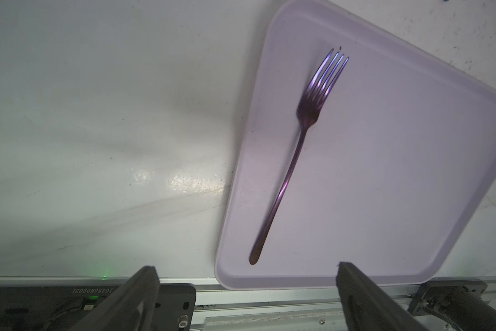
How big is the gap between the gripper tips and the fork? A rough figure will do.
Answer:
16 cm
